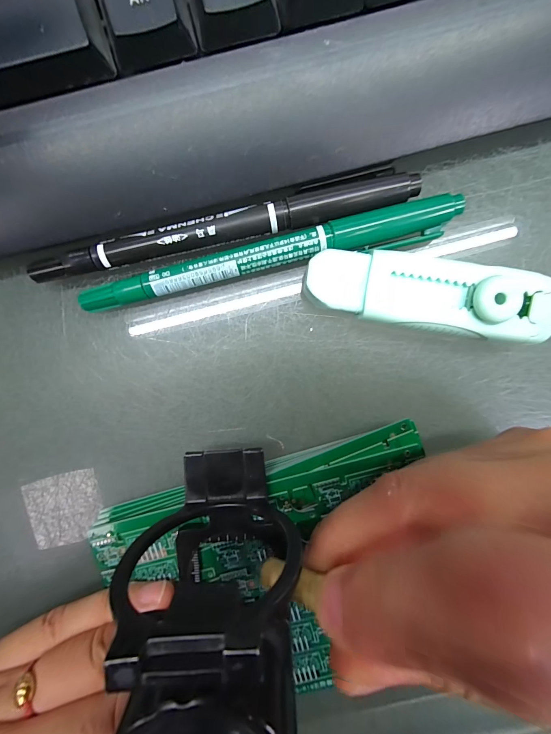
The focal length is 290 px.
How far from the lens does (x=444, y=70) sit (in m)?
0.09

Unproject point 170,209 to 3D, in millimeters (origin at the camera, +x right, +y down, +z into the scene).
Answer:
(-36, -54, 99)

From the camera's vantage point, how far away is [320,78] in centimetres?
8.7

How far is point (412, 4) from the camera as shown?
8.3 centimetres

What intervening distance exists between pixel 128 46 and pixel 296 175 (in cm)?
5.5

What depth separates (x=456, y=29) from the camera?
8.6cm

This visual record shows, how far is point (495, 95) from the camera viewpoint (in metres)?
0.09

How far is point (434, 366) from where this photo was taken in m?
0.12

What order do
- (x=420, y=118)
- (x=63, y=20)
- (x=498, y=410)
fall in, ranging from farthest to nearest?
(x=498, y=410) > (x=420, y=118) > (x=63, y=20)

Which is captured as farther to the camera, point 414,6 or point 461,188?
point 461,188

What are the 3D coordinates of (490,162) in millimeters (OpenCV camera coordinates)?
(81, -77, 109)

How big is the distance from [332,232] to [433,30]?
6.1 cm

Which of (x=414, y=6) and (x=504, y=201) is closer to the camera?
(x=414, y=6)

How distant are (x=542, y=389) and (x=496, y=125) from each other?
0.322 ft

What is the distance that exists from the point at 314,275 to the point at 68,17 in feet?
0.30

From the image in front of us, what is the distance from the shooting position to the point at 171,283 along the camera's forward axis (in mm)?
102

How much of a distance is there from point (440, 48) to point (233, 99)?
0.210ft

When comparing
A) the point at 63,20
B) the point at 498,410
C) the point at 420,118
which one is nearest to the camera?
the point at 63,20

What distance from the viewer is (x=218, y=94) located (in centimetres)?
8.6

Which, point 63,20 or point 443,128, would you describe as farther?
point 443,128

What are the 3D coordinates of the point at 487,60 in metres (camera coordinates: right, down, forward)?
(0.065, -0.094, 0.089)

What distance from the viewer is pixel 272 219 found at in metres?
0.10

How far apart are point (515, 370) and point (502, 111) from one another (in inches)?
3.57
